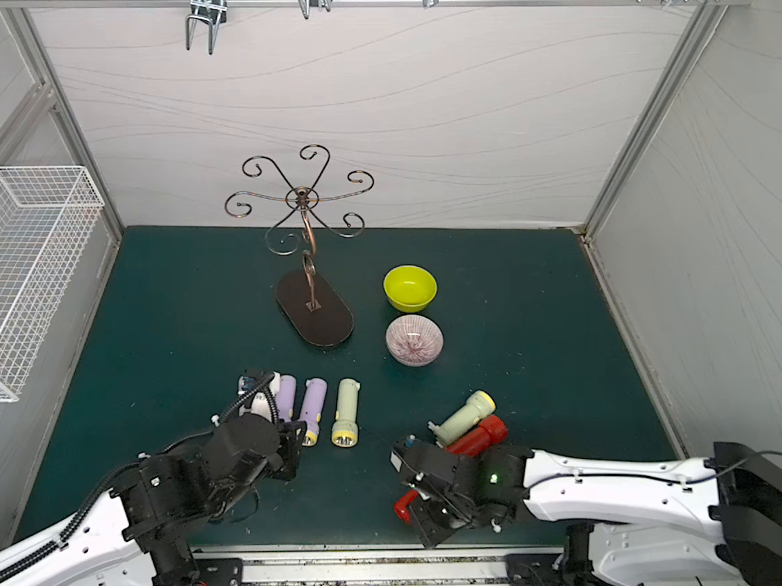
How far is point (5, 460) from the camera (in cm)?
84.0
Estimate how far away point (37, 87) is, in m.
0.936
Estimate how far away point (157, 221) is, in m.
1.224
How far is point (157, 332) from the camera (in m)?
1.038
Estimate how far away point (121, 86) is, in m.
0.969
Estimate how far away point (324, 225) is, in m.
0.803
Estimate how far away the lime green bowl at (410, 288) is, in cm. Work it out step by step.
Edges: (384, 288), (436, 288)
Actual size: about 11.5 cm
Size in the image = 436 - 384 = 52 px
Focal length: about 500 px
Depth = focal length * actual size / size in the image = 500 * 11.5 / 52 = 110.6 cm
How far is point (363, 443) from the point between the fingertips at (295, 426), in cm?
17.9
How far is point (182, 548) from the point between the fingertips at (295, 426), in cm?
21.9
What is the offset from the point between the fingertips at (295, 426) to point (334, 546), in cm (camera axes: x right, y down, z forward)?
6.0, 21.0, 5.0
